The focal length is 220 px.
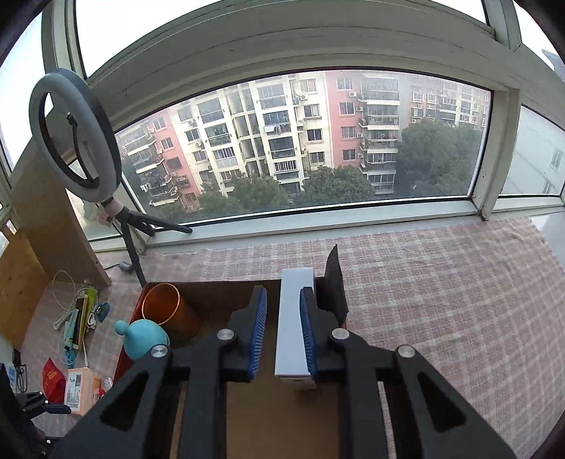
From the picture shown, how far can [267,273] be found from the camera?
0.391 meters

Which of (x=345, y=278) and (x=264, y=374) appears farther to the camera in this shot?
(x=345, y=278)

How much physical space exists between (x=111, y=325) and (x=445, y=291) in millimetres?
638

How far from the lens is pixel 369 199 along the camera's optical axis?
0.452 metres

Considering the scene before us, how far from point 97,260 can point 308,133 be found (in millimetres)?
559

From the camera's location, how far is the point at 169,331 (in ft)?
0.844

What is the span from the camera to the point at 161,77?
0.716ft

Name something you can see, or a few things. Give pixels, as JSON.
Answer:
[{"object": "white box", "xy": [296, 318]}]

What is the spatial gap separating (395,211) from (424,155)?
13.8 centimetres

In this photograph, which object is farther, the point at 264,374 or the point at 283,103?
the point at 283,103

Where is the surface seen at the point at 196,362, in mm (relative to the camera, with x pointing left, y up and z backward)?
(30, -46, -63)

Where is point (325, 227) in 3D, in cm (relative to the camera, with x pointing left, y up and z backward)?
(-8.7, 0.4, -43.7)

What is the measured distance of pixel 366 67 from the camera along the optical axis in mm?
247

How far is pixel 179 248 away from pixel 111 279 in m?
0.218

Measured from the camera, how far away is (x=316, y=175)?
1.399 feet

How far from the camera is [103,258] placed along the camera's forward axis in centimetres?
49.8

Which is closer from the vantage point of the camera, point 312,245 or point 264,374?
point 264,374

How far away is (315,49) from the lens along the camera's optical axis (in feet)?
0.676
